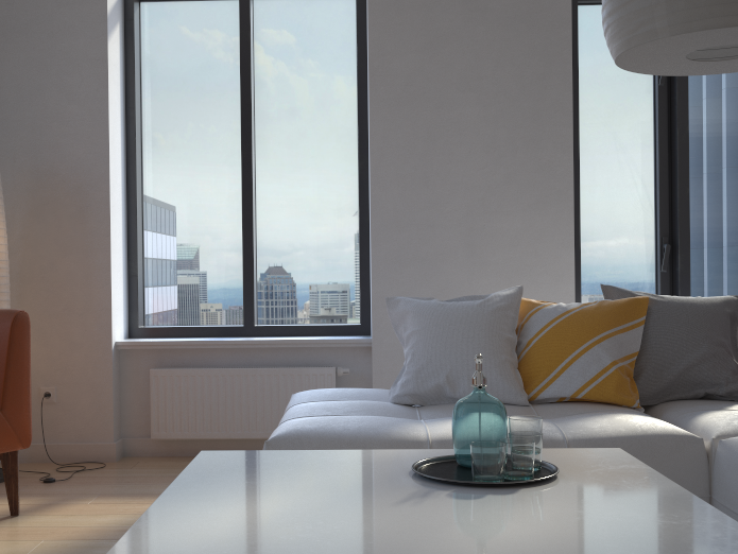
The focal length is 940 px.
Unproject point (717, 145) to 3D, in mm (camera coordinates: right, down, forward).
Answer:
(1868, -704, 5171)

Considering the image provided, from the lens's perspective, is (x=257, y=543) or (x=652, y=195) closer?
(x=257, y=543)

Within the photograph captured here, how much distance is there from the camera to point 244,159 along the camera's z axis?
5.01 m

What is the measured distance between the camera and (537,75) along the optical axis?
15.4ft

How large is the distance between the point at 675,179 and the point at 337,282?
6.15 feet

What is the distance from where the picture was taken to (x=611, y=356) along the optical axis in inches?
135

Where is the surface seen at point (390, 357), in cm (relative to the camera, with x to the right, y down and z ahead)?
(10, 40, 467)

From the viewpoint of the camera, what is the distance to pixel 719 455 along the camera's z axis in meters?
2.80

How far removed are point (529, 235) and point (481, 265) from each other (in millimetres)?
279

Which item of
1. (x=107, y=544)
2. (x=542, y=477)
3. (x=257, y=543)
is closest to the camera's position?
(x=257, y=543)

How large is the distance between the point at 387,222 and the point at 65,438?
1.94 meters

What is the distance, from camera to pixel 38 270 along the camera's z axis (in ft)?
15.3

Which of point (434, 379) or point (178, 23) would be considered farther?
point (178, 23)

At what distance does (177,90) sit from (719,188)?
2980 mm

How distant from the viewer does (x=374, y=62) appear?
15.4ft

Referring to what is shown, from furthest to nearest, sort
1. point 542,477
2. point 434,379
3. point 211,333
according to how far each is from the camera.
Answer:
point 211,333, point 434,379, point 542,477

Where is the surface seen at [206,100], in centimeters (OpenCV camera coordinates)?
(-89, -97, 513)

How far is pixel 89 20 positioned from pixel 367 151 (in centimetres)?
156

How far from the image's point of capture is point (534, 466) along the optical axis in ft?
7.06

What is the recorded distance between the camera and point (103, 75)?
4664 mm

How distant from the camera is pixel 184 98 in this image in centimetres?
513

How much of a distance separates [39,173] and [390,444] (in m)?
2.69
